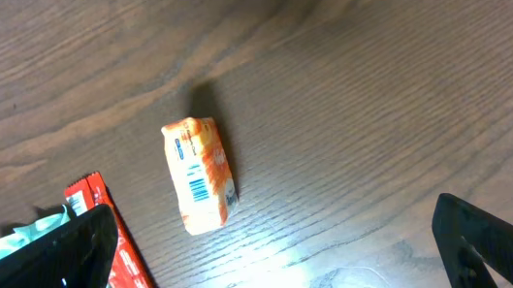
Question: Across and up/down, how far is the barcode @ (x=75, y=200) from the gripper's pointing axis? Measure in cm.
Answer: It's 16.3 cm left and 10.6 cm down in the gripper's frame.

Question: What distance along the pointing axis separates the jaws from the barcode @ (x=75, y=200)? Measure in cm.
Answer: Around 13.6 cm to go.

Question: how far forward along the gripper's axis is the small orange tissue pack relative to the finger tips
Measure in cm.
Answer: Around 9.7 cm to go.

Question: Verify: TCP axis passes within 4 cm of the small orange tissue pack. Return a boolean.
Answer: False

